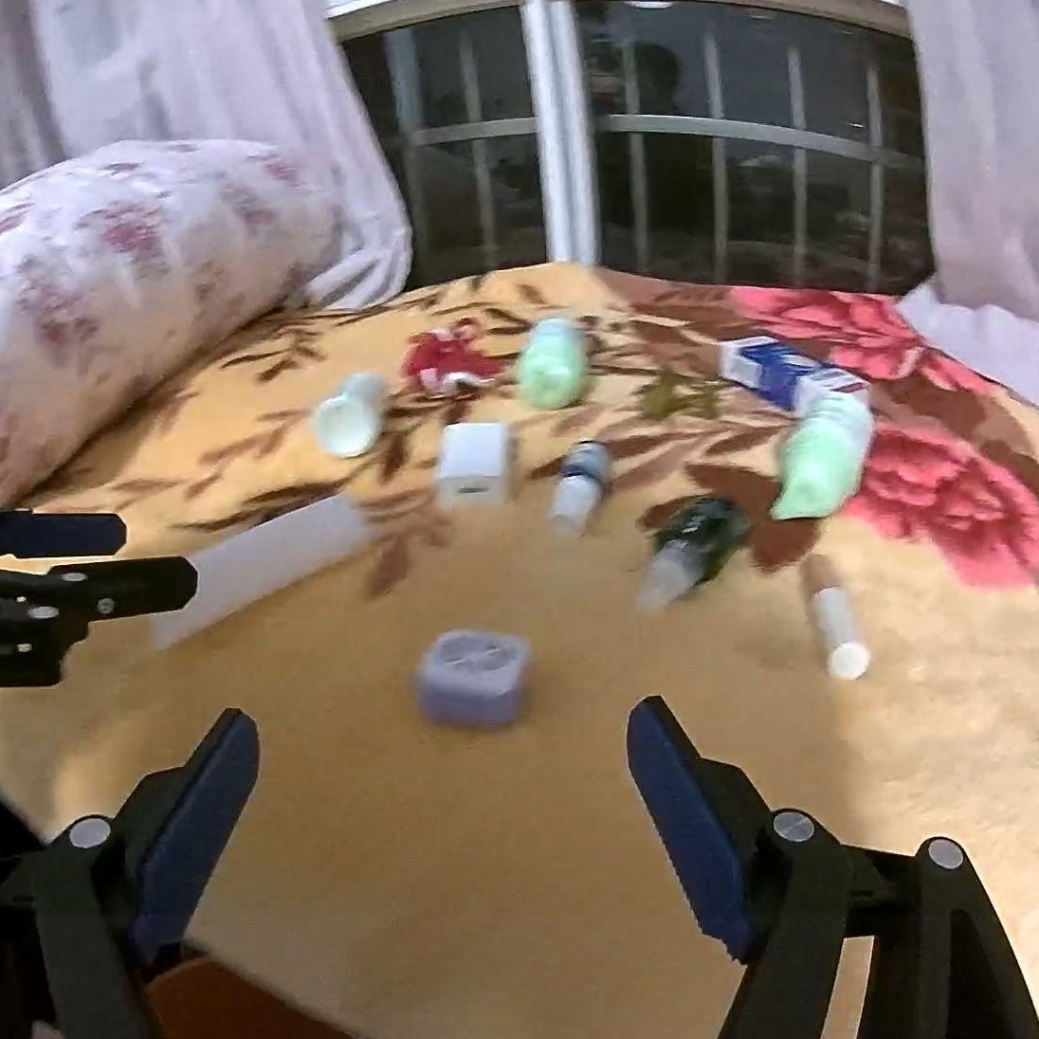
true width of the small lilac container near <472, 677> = 3.4 cm
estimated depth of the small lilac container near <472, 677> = 17.5 cm
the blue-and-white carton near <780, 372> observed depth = 35.9 cm
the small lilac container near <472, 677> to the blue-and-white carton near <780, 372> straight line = 34.8 cm
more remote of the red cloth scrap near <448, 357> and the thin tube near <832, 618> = the red cloth scrap
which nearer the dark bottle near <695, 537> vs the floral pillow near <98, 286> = the dark bottle
